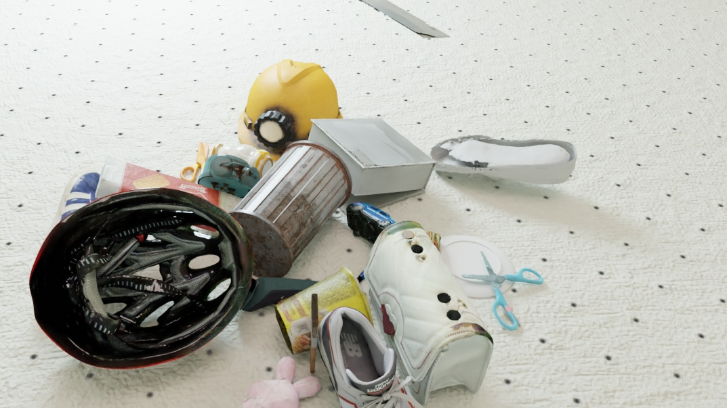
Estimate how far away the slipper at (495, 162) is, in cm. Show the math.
Edge pixels: (430, 155), (575, 164)
True span parallel to the image plane ≈ 25.7 cm
Apparent span = sqrt((575 - 430)^2 + (164 - 155)^2) = 145 px
Focal length ≈ 620 px
Depth = focal length * true span / apparent span = 620 * 25.7 / 145 = 109.9 cm
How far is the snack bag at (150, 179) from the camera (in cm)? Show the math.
Edge pixels: (98, 181), (239, 198)
True span parallel to the image plane ≈ 22.0 cm
Apparent span = sqrt((239 - 98)^2 + (198 - 181)^2) = 142 px
Depth = focal length * true span / apparent span = 620 * 22.0 / 142 = 96.1 cm
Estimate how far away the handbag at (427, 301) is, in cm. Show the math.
Edge pixels: (382, 230), (474, 392)
True span parallel to the image plane ≈ 23.6 cm
Apparent span = sqrt((474 - 382)^2 + (392 - 230)^2) = 186 px
Depth = focal length * true span / apparent span = 620 * 23.6 / 186 = 78.7 cm
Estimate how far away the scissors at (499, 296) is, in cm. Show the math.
Edge pixels: (480, 252), (539, 284)
True span parallel to the image plane ≈ 9.7 cm
Apparent span = sqrt((539 - 480)^2 + (284 - 252)^2) = 67 px
Depth = focal length * true span / apparent span = 620 * 9.7 / 67 = 89.8 cm
